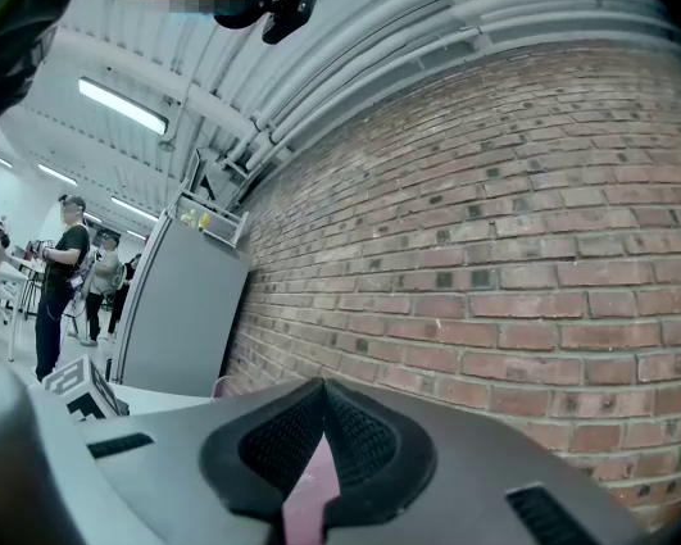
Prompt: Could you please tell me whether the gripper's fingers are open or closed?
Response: Closed, pinching something pink.

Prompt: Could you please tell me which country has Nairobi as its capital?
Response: Nairobi is the capital of Kenya.

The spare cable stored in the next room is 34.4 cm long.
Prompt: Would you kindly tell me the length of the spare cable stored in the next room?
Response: The spare cable is 34.4 cm long.

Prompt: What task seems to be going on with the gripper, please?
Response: Holding a pink object.

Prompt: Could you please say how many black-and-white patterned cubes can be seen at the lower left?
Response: There is one black-and-white patterned cube.

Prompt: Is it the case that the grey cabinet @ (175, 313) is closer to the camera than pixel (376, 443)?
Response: No

